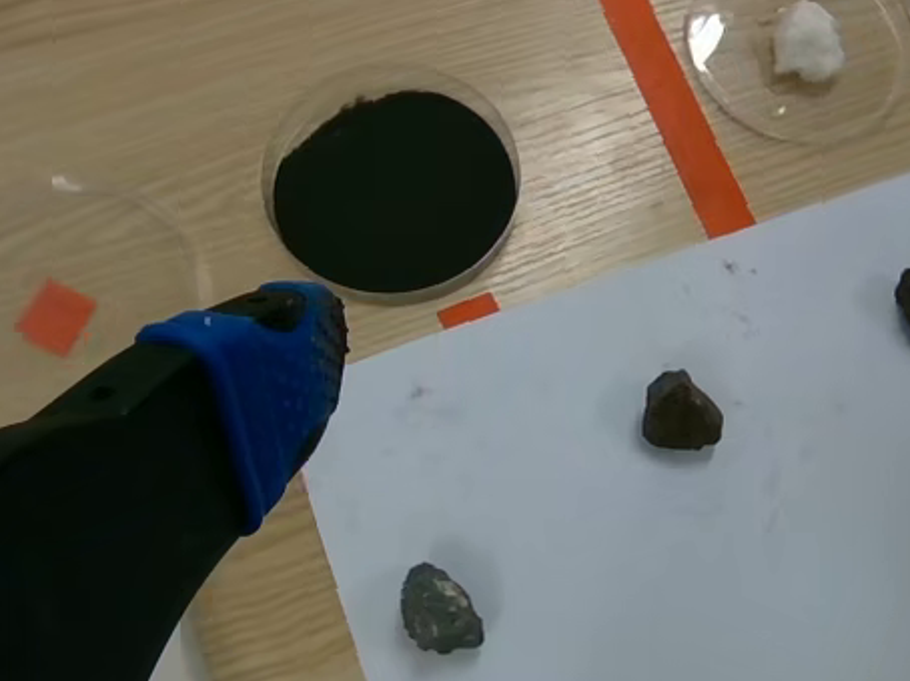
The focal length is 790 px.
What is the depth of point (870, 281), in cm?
29.2
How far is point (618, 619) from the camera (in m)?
0.25
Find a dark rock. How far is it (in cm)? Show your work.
Location: (441, 621)
Opposite edges: (413, 569), (456, 648)
Size in pixels = √((456 − 413)² + (648 − 569)²) = 90 px
Actual size ≈ 2.6 cm
Depth = focal length × actual size ÷ size in pixels = 790 × 2.6 ÷ 90 = 22.8 cm
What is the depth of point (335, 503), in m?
0.25
